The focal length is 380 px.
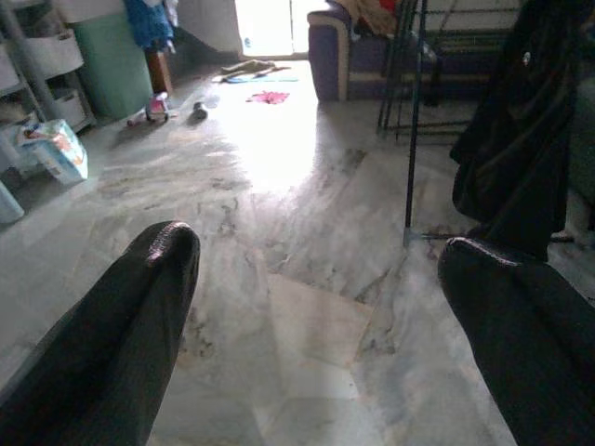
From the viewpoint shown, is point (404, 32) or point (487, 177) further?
point (404, 32)

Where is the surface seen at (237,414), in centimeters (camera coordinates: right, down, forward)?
(-13.2, 41.2, 79.8)

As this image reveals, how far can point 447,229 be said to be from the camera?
1234 millimetres

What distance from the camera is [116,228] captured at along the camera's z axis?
131.5 cm

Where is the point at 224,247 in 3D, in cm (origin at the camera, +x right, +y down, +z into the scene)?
(-24.1, 8.1, 121.1)

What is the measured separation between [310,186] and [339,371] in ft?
2.553

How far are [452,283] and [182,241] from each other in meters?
0.068

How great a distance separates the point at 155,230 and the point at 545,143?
56.1 centimetres

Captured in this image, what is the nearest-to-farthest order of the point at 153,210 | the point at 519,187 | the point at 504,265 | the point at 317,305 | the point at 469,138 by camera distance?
the point at 504,265 → the point at 519,187 → the point at 469,138 → the point at 317,305 → the point at 153,210

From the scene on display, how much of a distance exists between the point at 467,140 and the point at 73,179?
5.029ft

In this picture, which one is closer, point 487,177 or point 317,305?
point 487,177

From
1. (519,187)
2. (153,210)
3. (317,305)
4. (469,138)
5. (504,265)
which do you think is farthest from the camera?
(153,210)

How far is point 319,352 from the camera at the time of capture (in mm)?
902

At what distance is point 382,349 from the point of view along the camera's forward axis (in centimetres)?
89.9

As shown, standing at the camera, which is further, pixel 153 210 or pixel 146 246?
pixel 153 210

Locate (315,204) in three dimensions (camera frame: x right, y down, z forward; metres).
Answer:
(0.060, -0.065, 1.374)

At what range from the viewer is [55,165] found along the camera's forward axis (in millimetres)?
1515

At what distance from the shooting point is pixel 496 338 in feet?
0.249

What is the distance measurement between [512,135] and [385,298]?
57.4 centimetres

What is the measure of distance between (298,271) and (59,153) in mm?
1120

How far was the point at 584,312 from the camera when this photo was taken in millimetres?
63

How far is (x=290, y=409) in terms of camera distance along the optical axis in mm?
801

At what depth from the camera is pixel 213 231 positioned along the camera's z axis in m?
1.277
